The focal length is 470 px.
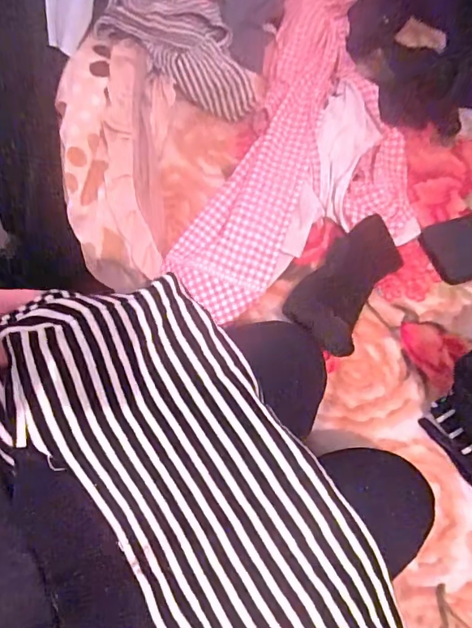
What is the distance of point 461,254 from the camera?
0.624m

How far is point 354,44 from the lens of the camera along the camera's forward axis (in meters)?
0.795

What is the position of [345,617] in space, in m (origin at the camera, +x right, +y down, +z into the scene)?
(0.078, 0.218, 0.301)

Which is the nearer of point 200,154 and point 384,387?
point 384,387

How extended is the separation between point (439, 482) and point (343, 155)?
0.387m

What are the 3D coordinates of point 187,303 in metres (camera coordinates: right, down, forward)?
(-0.046, -0.002, 0.428)

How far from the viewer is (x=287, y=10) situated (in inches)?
30.74

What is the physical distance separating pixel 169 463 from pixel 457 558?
1.058 feet

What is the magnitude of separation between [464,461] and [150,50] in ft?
1.982

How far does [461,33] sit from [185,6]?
1.336 feet

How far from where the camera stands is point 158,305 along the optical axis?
0.414 m

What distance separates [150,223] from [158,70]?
19.0 cm

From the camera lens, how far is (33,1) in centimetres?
64.4

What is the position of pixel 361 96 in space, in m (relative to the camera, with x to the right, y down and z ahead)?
(0.139, -0.238, 0.655)

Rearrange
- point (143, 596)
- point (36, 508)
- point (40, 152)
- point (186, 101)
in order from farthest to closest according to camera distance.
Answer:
1. point (40, 152)
2. point (186, 101)
3. point (36, 508)
4. point (143, 596)

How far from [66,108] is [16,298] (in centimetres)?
34.9

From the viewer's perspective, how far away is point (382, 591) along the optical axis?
32.7cm

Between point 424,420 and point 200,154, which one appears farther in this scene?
point 200,154

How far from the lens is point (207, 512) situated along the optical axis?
13.36 inches

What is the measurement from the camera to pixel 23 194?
0.908m

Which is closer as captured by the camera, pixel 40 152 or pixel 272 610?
pixel 272 610

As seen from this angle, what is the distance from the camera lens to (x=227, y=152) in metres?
0.661

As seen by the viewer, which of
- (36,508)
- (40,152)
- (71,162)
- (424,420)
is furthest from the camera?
(40,152)
